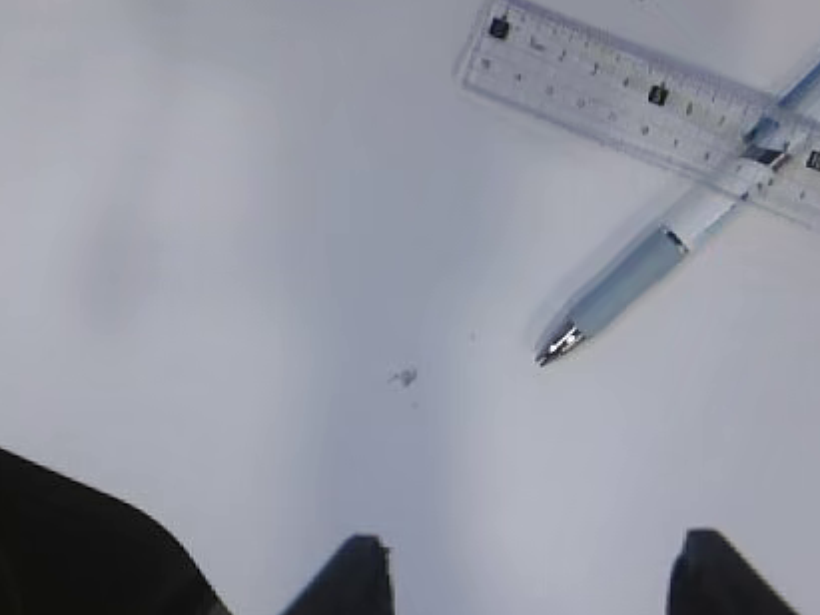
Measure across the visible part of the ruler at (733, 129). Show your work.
Real size ≈ 3.0 cm
Opposite edges: (712, 184), (750, 87)
Size in the image = √((750 - 712)² + (184 - 87)²) = 104 px
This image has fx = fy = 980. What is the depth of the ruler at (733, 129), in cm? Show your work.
Depth = focal length × real size / size in the image = 980 × 3.0 / 104 = 28.3 cm
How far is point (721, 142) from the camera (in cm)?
28.6
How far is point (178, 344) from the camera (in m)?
0.293
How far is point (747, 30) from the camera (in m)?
0.288
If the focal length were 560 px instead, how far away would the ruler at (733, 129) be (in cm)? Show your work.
Depth = focal length × real size / size in the image = 560 × 3.0 / 104 = 16.2 cm
